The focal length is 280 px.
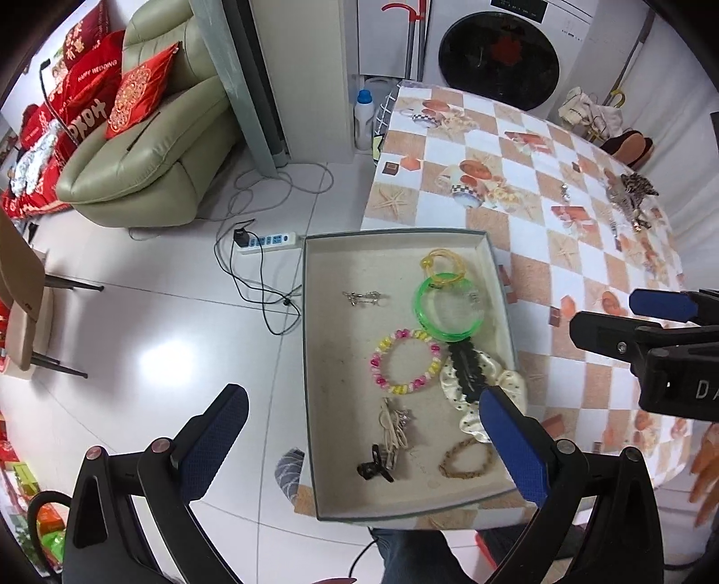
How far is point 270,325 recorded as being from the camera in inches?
34.58

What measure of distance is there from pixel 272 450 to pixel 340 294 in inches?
27.96

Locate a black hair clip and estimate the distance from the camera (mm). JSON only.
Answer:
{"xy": [465, 369], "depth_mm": 258}

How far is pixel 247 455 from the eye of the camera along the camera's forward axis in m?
0.76

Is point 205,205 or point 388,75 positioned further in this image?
point 205,205

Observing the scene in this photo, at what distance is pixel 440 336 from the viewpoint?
277 millimetres

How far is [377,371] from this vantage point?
0.892ft

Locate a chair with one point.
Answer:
(27,315)

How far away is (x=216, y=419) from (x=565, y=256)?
0.44 m

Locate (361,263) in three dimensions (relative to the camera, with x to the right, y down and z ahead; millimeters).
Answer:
(-2, -49, 315)

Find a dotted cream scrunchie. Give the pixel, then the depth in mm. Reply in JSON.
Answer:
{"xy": [508, 382], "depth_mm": 239}

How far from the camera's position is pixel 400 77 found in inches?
33.82

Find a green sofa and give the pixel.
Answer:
(143,162)

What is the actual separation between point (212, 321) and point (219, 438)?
935mm

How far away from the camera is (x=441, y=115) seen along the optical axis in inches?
15.87

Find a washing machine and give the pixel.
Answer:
(499, 59)

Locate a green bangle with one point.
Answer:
(419, 311)

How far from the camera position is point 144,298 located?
35.70 inches

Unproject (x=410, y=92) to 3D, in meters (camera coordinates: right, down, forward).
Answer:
(0.096, -0.429, 0.426)

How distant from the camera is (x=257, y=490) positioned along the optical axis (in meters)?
0.72

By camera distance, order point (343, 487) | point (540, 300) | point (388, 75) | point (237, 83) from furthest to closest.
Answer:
1. point (388, 75)
2. point (237, 83)
3. point (540, 300)
4. point (343, 487)

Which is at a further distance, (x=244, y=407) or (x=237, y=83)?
(x=237, y=83)

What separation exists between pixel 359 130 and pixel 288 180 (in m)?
0.37
